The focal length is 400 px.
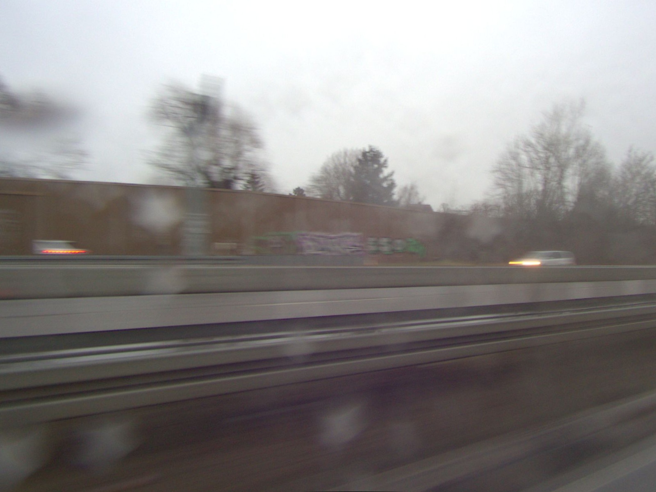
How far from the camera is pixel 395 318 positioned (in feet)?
13.4

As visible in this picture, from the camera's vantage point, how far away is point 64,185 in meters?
26.4

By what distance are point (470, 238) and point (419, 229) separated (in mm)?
4786

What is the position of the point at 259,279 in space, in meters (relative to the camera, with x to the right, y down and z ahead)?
(-0.51, 0.24, 3.05)

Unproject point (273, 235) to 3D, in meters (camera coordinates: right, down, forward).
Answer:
(-3.89, -0.73, 29.46)

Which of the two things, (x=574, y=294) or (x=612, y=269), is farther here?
(x=574, y=294)

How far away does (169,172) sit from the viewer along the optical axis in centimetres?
3202

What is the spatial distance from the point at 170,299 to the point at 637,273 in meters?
6.17

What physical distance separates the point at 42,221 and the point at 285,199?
16.0 meters

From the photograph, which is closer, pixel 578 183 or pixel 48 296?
pixel 48 296

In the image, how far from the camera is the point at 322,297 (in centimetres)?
328

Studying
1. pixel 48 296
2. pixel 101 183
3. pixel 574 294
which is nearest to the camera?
pixel 48 296

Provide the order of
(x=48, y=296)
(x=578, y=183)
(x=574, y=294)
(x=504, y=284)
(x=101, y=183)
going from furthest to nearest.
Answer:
(x=578, y=183), (x=101, y=183), (x=574, y=294), (x=504, y=284), (x=48, y=296)

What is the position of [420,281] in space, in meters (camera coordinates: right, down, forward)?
(0.87, 0.31, 3.72)

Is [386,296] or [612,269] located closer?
[386,296]

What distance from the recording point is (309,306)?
135 inches

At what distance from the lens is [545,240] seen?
39.6 meters

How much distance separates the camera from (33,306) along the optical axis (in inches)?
97.4

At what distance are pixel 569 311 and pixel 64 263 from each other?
1577 centimetres

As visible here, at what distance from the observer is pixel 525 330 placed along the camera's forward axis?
13.5 feet

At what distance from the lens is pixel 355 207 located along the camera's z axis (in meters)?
33.3

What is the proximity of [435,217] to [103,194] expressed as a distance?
27174 mm

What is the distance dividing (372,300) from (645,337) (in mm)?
5229
